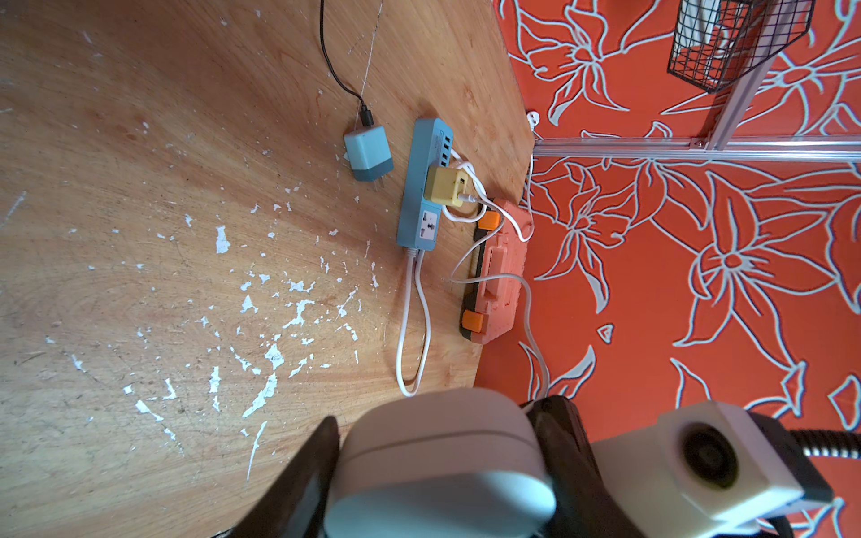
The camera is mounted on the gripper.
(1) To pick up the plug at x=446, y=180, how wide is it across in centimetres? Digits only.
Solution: 4.9
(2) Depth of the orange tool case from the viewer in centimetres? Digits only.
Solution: 59.8
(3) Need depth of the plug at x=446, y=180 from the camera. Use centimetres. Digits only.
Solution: 36.7
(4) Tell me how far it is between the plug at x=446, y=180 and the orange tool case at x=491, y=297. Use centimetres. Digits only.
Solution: 29.8
